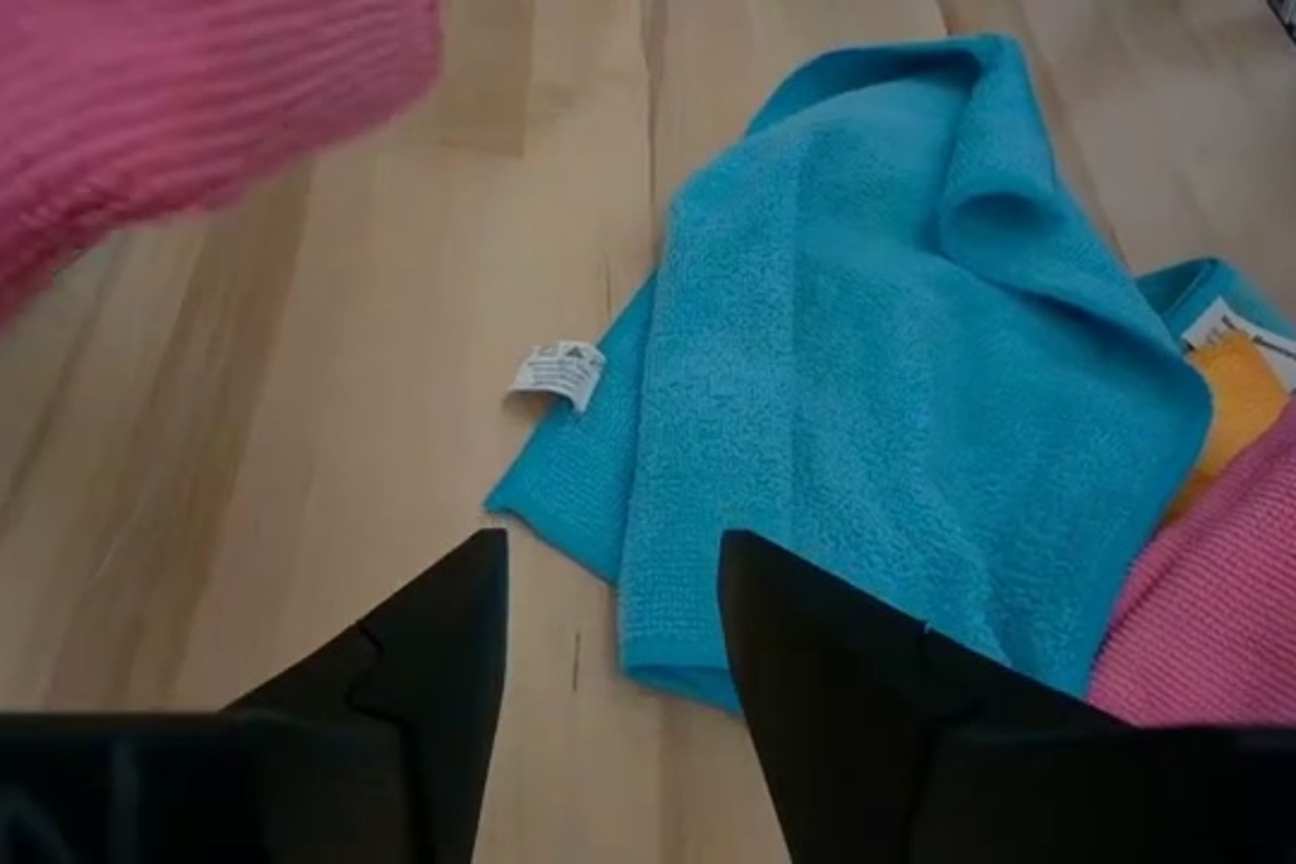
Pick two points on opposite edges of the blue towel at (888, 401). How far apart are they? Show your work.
Physical size ≈ 14.6 cm
Edges: (660, 258), (1133, 555)
Size in pixels = sqrt((1133 - 660)^2 + (555 - 258)^2) = 559 px
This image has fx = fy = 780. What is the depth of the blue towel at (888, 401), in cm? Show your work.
Distance from the camera = focal length * physical size / size in pixels = 780 * 14.6 / 559 = 20.4 cm
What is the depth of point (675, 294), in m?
0.226
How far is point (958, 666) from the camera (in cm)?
6.7
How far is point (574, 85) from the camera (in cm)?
27.8
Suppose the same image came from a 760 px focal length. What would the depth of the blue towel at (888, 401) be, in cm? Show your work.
Distance from the camera = focal length * physical size / size in pixels = 760 * 14.6 / 559 = 19.8 cm
